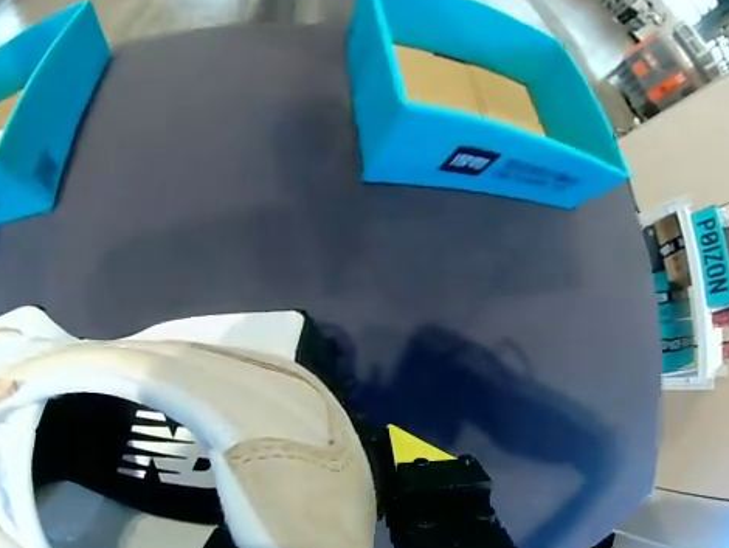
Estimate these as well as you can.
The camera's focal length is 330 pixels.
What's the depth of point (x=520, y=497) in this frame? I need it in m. The depth is 0.332 meters.
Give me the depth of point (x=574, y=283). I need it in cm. Roughly 43.8 centimeters.
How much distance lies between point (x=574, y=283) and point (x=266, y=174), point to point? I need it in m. 0.466 meters or so.
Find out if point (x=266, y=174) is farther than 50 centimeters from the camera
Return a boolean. False
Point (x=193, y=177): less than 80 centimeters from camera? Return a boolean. True
